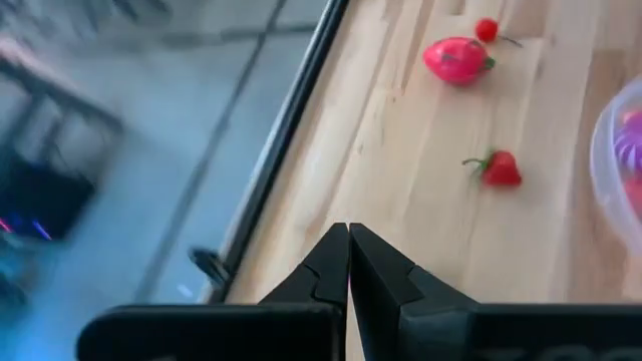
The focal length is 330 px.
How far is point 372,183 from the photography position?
37.4cm

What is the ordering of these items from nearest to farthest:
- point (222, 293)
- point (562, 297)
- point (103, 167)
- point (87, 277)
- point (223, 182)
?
point (562, 297), point (222, 293), point (223, 182), point (87, 277), point (103, 167)

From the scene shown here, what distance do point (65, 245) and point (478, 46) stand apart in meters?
3.17

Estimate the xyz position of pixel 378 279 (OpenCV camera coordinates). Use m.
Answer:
(0.012, 0.021, 0.069)

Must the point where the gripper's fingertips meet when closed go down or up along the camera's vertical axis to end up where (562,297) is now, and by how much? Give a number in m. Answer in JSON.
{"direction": "down", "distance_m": 0.069}

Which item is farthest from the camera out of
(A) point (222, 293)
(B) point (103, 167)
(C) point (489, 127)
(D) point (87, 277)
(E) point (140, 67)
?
(E) point (140, 67)

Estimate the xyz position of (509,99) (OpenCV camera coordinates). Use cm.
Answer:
(19.1, -8.6, 33.2)

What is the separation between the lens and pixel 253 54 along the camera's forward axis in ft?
7.76

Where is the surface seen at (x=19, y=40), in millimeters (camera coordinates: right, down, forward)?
(-2590, -1215, 2749)

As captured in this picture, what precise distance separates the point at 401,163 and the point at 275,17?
2.41 metres

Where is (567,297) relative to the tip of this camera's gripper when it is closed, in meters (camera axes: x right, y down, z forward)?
(0.177, 0.069, 0.137)

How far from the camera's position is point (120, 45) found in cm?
306.0

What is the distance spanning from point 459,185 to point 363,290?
272 mm

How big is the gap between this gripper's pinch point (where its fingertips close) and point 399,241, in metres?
0.23

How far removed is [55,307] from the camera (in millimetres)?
2332

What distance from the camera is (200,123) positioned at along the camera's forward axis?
2365mm

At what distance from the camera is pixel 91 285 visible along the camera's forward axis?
225.8cm

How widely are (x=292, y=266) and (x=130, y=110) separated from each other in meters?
2.88

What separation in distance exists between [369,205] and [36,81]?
3.13 metres

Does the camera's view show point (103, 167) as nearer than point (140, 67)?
Yes

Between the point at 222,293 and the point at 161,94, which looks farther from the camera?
the point at 161,94

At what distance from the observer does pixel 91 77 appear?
2.96 m

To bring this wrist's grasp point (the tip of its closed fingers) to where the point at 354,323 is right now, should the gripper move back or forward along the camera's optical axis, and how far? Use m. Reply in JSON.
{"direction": "forward", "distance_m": 0.211}

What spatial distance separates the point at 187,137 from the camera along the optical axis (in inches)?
92.97

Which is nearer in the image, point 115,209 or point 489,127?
point 489,127

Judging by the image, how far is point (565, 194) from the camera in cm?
27.4

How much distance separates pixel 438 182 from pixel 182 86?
2776 mm
